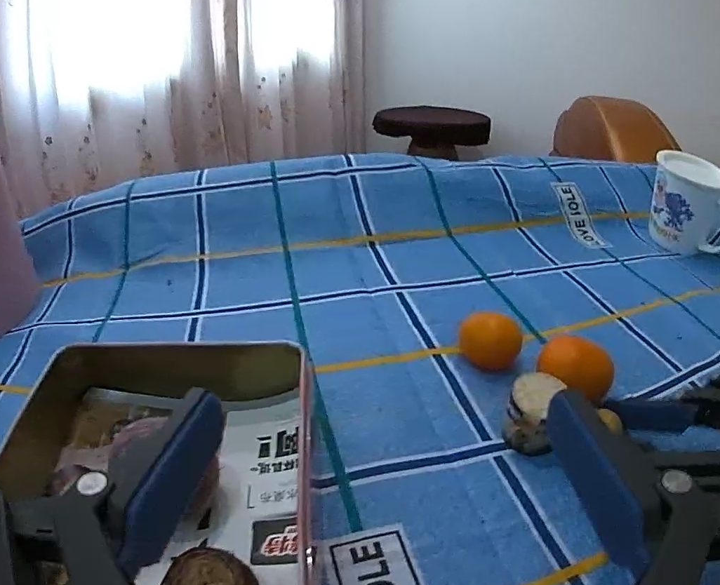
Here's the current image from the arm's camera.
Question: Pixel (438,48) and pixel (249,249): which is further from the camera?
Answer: pixel (438,48)

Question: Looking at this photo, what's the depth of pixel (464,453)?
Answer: approximately 202 mm

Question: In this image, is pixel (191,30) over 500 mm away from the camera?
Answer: yes

